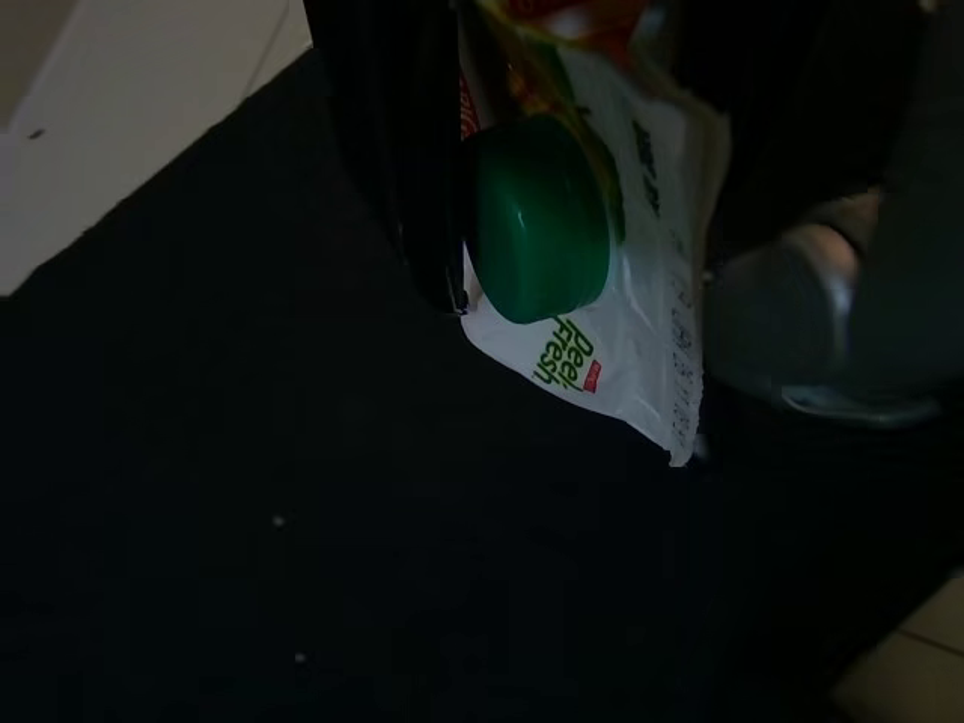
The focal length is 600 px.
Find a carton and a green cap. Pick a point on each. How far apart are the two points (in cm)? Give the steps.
Carton: pixel (633, 256), depth ~ 7.8 cm
Green cap: pixel (539, 220), depth ~ 7.6 cm
Difference in the image plane ~ 1.3 cm
Depth difference = 7.8 - 7.6 = 0.2 cm
Total distance = sqrt(difference in the image plane**2 + depth difference**2) = sqrt(1.3**2 + 0.2**2) = 1.3 cm
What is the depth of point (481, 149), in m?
0.079
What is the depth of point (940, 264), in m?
0.204
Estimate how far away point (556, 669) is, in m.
0.536
